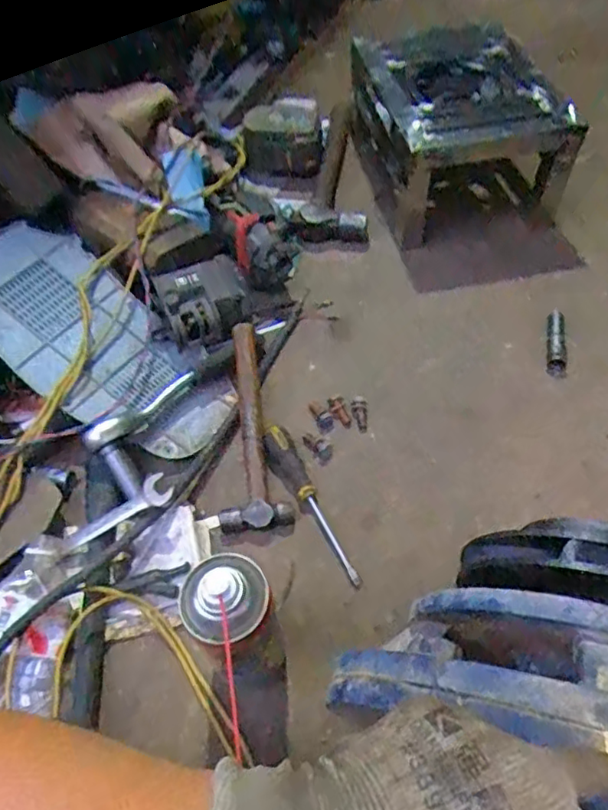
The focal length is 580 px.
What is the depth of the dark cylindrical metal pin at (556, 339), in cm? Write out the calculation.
Edge pixels: (556, 310), (556, 376)
Physical size across the view ≈ 8.1 cm
Apparent size = 376 - 310 = 66 px
Depth = focal length × physical size / apparent size = 580 × 8.1 / 66 = 71.2 cm
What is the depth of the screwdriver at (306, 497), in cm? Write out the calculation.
Edge pixels: (273, 425), (355, 589)
Physical size across the view ≈ 18.7 cm
Apparent size = √((355 - 273)² + (589 - 425)²) = 183 px
Depth = focal length × physical size / apparent size = 580 × 18.7 / 183 = 59.3 cm
